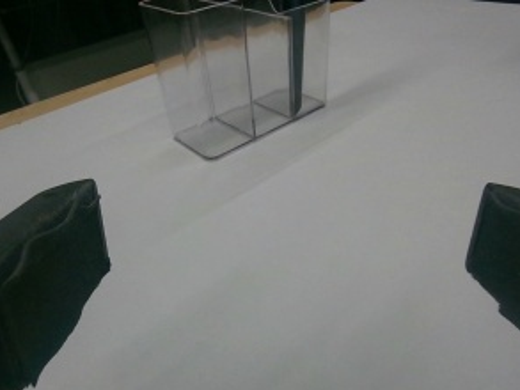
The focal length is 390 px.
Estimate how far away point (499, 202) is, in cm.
7.4
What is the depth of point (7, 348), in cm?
6.1
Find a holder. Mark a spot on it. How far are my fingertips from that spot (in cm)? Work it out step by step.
Where the fingertips would meet: pixel (293, 219), depth ≈ 11.2 cm
Holder: pixel (238, 80), depth ≈ 26.7 cm
Forward = object depth − fingertip depth = 26.7 − 11.2 = 15.5 cm
Right of the fingertips ≈ -2.4 cm
Down from the fingertips ≈ -9.4 cm
Distance = √(forward² + right² + down²) = √(15.5² + (-2.4)² + (-9.4)²) = 18.3 cm
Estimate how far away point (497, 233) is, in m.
0.075
